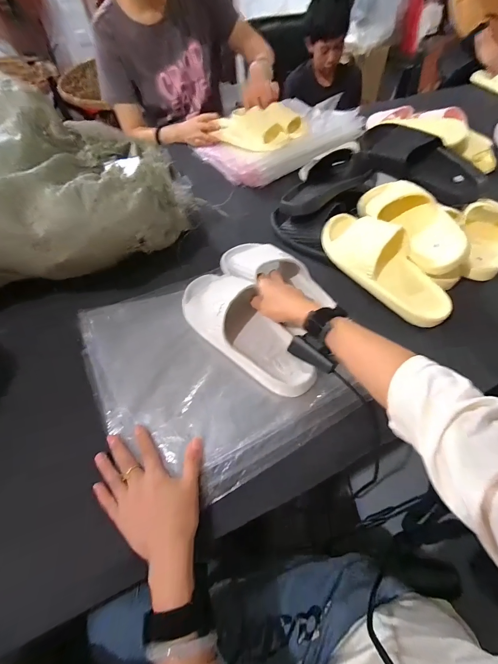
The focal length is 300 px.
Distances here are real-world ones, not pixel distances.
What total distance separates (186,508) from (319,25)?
180.7 cm

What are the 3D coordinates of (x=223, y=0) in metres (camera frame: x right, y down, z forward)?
(-0.083, -1.056, 0.946)

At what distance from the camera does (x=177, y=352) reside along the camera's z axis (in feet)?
1.53

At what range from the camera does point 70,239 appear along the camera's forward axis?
425 mm

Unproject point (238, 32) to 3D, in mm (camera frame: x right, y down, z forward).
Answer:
(-32, -896, 889)

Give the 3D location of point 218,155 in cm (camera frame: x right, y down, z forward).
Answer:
(-8.0, -46.5, 78.4)

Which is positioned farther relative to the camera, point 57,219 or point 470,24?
point 470,24

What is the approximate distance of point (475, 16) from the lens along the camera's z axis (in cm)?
110.1

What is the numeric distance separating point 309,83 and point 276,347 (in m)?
1.58

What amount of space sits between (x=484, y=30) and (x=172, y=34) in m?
1.16

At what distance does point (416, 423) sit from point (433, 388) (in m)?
0.04

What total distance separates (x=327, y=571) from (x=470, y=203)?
729 millimetres

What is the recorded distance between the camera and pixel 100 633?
1.113ft

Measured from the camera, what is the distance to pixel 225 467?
37.4 cm

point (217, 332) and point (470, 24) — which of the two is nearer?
point (217, 332)

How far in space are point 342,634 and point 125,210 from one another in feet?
2.14

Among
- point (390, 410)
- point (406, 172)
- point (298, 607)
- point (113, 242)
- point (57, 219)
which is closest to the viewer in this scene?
point (390, 410)

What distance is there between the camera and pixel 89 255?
1.456ft

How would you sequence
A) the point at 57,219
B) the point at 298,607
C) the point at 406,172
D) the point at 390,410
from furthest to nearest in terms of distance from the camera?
the point at 406,172
the point at 57,219
the point at 298,607
the point at 390,410

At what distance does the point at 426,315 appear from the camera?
0.48 metres

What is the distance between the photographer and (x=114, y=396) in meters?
0.43

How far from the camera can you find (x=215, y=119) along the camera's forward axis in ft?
2.70

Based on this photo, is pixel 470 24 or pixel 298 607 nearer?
pixel 298 607
